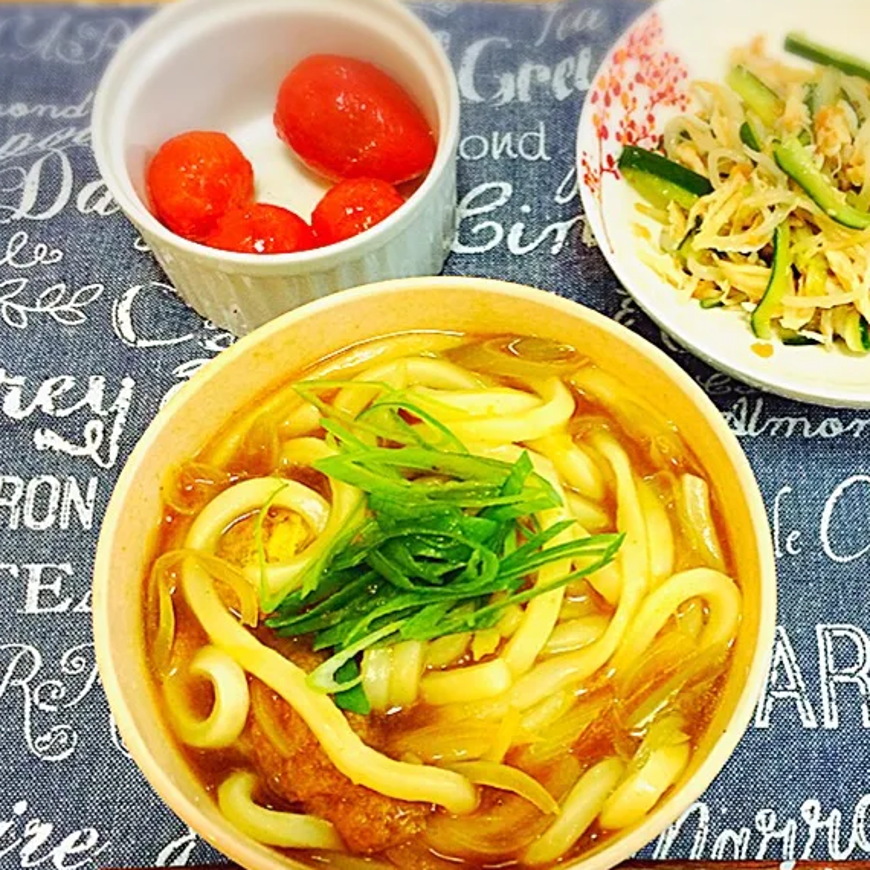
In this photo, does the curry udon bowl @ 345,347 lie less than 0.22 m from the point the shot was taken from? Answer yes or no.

no

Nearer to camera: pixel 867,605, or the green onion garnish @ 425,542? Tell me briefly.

The green onion garnish @ 425,542 is closer.

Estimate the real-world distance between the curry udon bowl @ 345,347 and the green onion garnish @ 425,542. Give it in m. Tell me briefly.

They're about 0.055 m apart.

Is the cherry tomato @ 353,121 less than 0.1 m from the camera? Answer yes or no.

no

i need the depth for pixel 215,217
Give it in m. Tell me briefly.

Close to 0.342 m.

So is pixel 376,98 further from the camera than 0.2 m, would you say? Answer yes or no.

yes

